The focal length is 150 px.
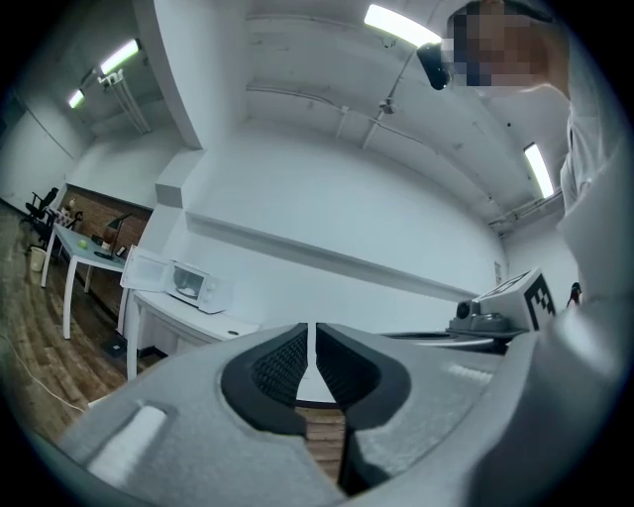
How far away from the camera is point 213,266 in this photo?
4.033 ft

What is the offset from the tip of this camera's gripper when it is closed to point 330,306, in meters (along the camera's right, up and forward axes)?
(0.135, -0.450, 1.202)

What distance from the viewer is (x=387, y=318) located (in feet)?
4.465

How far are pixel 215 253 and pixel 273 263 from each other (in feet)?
1.887

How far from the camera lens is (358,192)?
1551 mm

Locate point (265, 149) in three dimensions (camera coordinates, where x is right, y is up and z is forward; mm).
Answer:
(-572, 1206, 1512)

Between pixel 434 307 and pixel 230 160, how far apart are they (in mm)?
2945

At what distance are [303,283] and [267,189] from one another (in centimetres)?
96.6

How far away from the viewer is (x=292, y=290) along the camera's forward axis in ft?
4.259

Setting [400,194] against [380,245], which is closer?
[380,245]

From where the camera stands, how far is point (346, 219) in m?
1.423

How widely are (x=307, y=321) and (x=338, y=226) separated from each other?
913mm

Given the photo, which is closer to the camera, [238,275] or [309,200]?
[238,275]

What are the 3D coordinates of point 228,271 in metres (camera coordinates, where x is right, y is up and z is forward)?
(-0.783, -0.186, 1.243)

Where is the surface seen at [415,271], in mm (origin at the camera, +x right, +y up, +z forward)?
(1077, -219, 1416)

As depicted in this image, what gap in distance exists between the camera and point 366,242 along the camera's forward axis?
1.396 meters

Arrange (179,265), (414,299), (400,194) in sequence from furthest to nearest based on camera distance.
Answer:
(400,194) → (414,299) → (179,265)

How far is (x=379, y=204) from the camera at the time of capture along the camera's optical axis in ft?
5.135

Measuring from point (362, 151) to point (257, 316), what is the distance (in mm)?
2338

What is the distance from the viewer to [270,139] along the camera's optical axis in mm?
1572

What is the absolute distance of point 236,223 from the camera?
1216 millimetres

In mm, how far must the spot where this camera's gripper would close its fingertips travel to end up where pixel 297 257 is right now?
1286

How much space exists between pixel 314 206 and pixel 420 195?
61.65 inches

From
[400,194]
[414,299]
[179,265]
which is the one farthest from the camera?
[400,194]

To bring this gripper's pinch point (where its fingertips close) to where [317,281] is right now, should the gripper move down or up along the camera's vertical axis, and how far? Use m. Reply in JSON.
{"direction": "down", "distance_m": 0.226}

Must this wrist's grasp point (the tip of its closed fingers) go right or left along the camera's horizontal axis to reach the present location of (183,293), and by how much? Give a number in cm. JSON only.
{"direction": "left", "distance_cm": 94.9}
